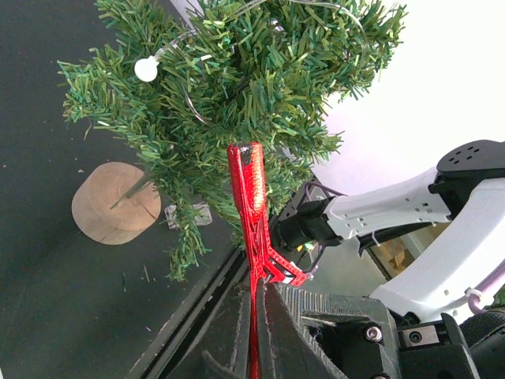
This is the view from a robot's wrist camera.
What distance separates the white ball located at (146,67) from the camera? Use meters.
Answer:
0.215 m
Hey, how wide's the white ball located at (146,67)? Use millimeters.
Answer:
15 mm
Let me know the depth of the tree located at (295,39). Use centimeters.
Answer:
21.7 cm
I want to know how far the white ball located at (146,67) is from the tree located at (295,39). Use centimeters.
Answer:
10.6 cm
